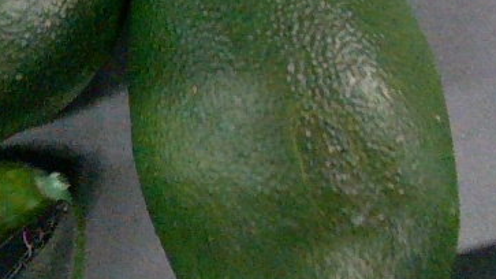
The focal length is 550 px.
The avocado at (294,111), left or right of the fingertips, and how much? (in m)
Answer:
left 0.002
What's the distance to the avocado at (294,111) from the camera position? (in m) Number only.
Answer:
0.073
